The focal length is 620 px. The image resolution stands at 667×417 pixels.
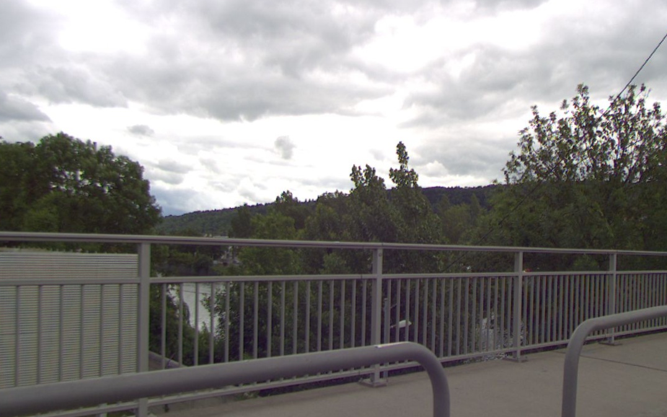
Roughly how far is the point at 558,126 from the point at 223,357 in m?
24.5

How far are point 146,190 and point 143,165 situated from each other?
2.87 m

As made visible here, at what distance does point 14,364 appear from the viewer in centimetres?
1777

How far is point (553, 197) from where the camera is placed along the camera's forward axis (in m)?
16.2

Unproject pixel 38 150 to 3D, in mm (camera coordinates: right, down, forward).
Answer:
(-19347, -3570, 42259)

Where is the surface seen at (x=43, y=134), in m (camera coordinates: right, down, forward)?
(-19.16, -4.69, 42.63)

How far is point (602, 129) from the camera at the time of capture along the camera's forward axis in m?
15.7

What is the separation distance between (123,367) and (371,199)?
9.89 meters

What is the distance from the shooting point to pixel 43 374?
59.8 feet

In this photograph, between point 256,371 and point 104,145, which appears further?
point 104,145

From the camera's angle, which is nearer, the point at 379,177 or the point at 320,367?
the point at 320,367

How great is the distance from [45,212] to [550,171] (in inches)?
1201

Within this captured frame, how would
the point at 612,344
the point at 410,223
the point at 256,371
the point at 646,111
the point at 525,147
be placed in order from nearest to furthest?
the point at 612,344
the point at 525,147
the point at 646,111
the point at 410,223
the point at 256,371

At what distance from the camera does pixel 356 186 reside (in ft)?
75.7

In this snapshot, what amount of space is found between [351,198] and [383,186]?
2.67 metres

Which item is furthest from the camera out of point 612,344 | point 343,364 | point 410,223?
point 343,364

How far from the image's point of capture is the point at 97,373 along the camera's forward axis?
19.0 metres

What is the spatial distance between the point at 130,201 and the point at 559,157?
33.9 metres

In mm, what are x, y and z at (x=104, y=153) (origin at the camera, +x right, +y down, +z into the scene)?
(-15957, -3584, 44545)

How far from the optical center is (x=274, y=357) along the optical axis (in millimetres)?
32959

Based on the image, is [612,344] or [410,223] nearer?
[612,344]

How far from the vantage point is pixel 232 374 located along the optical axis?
1330 inches

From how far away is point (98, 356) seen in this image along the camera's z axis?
19.0 meters
